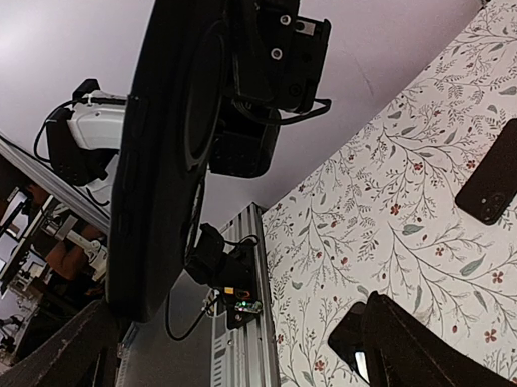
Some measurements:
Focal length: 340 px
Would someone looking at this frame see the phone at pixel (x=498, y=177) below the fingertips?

no

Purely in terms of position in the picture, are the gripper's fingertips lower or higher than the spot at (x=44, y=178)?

lower

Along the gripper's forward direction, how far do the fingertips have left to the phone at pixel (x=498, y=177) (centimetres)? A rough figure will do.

22 cm

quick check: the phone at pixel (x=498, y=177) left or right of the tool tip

right

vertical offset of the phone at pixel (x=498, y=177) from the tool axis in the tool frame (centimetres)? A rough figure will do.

9 cm down

